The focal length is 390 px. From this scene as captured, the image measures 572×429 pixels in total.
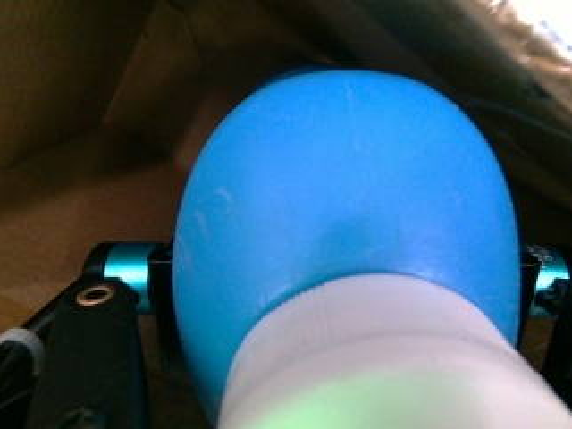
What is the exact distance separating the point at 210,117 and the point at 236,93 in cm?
1.8

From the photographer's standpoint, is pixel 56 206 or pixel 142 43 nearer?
pixel 56 206

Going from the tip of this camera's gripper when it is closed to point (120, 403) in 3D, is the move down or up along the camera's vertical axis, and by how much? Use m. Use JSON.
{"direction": "down", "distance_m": 0.018}

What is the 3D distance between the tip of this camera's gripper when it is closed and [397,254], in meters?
0.05

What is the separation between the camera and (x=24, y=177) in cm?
12.0

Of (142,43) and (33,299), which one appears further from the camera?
(142,43)

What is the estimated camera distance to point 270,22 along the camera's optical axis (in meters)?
0.18

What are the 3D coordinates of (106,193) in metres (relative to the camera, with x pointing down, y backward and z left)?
(-0.008, -0.143, 0.066)

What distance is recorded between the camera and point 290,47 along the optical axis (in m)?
0.19

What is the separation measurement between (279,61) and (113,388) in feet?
0.55

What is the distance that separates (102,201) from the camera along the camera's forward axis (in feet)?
0.45

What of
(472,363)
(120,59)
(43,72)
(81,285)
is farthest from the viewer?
(120,59)

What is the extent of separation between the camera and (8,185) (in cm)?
11.3

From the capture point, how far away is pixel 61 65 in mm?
123

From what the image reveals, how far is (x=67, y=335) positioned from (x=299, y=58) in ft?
0.53

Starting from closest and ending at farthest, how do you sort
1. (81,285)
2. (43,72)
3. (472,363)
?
(472,363) < (81,285) < (43,72)

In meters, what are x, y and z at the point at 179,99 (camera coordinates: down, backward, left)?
(-0.058, -0.195, 0.053)

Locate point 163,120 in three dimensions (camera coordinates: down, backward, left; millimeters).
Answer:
(-48, -198, 62)

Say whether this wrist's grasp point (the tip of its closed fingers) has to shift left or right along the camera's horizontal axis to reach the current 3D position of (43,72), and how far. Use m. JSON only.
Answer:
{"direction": "left", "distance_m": 0.082}

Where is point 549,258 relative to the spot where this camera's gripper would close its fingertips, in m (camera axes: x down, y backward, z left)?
(0.002, 0.028, -0.048)

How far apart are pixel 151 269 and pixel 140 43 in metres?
0.14

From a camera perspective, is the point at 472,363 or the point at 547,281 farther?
the point at 547,281

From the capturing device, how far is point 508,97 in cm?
6.2

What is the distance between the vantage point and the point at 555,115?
0.05 meters

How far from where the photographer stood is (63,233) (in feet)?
0.37

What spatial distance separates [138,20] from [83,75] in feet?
0.15

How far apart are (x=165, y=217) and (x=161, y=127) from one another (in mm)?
63
